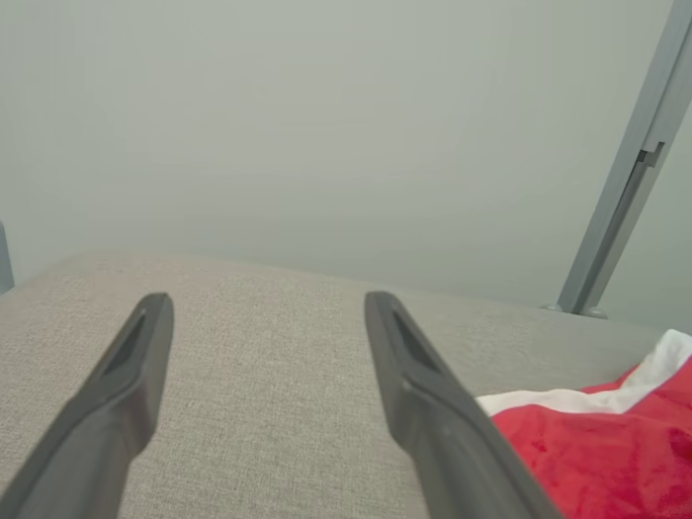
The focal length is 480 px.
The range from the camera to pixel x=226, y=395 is 11.6 in.
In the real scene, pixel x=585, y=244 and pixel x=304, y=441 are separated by 25.2 in, point to point.
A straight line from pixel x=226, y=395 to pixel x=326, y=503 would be 3.6 in long.
